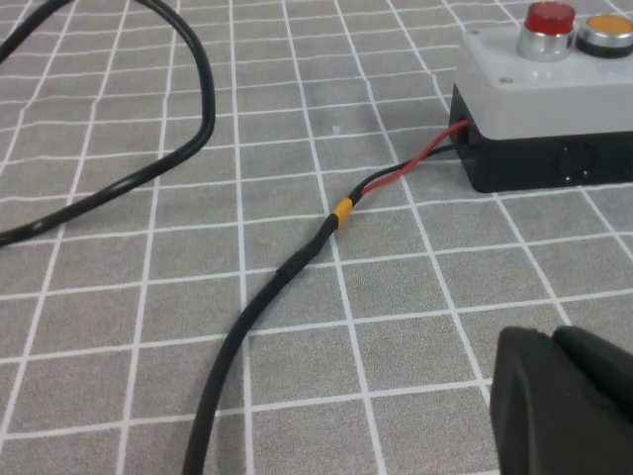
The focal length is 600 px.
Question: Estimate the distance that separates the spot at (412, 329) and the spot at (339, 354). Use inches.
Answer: ~1.4 inches

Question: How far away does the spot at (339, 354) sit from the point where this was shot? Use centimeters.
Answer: ~26.2 centimeters

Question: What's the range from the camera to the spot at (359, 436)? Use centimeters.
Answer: ~23.4 centimeters

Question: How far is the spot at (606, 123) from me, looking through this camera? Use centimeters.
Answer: ~31.4 centimeters

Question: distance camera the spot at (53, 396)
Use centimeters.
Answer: ~25.3 centimeters

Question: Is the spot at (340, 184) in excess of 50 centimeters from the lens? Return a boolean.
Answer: False

